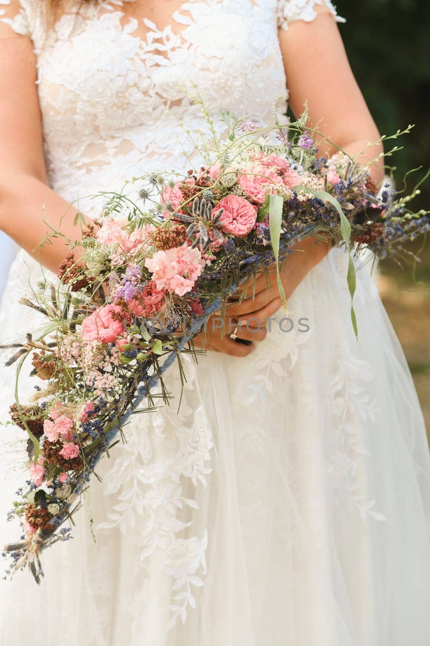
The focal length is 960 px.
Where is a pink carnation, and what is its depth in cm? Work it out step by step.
Pixel: (175, 267)
Endpoints: (152, 274), (204, 260)
Size in pixels = sqrt((204 - 152)^2 + (274 - 260)^2) = 54 px
Actual size: about 5.9 cm
Distance from the camera = focal length * actual size / size in pixels = 960 * 5.9 / 54 = 104.9 cm
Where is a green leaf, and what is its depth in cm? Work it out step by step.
Pixel: (347, 243)
Endpoints: (332, 195), (358, 336)
Size in pixels = sqrt((358 - 332)^2 + (336 - 195)^2) = 143 px
Actual size: about 16.5 cm
Distance from the camera = focal length * actual size / size in pixels = 960 * 16.5 / 143 = 110.8 cm
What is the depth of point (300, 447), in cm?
126.9
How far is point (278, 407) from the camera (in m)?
1.271
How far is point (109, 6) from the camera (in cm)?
134.8
